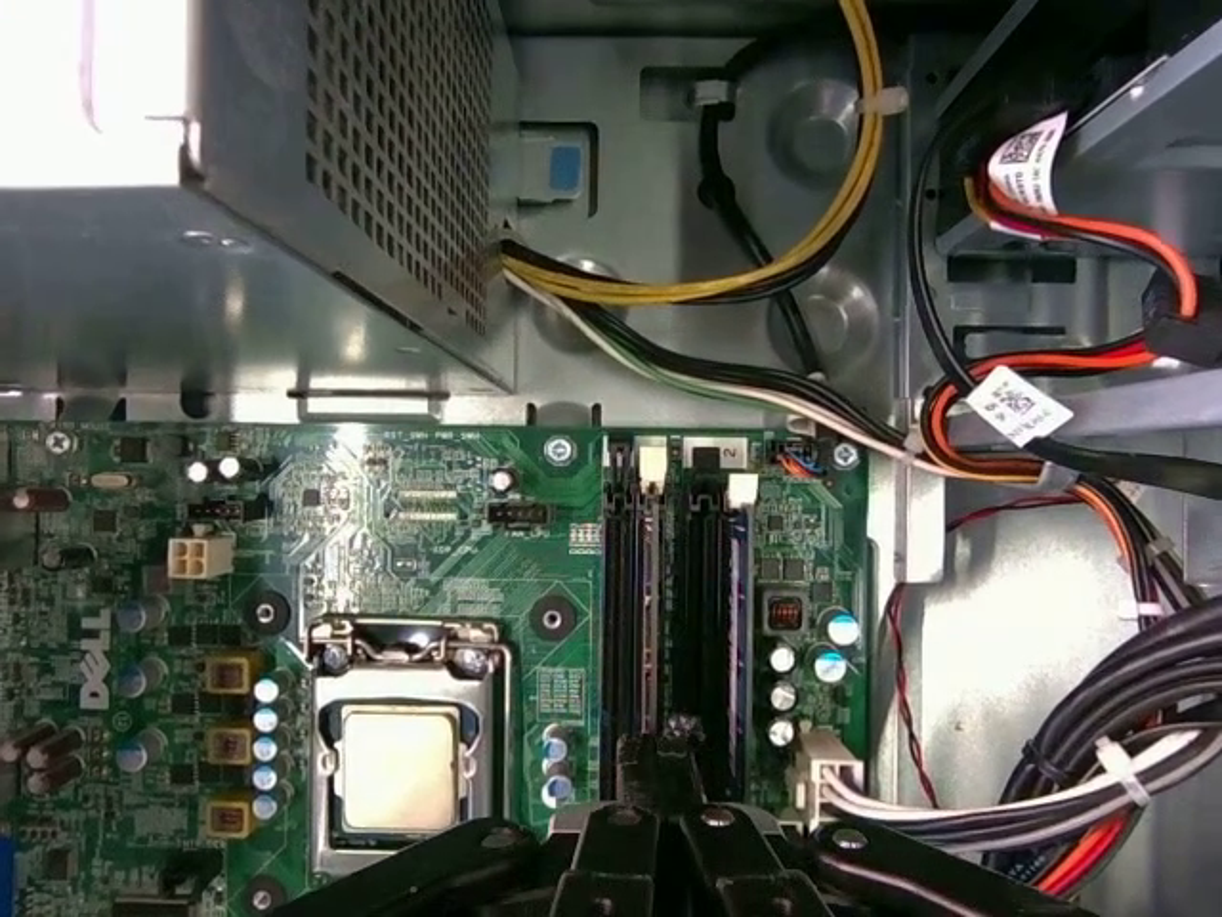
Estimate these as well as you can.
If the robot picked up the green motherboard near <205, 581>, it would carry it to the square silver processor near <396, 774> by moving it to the right in the frame.
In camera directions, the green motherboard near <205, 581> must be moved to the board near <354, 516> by 0.039m right, 0.017m up and 0.000m back.
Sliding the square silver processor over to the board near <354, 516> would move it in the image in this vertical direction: up.
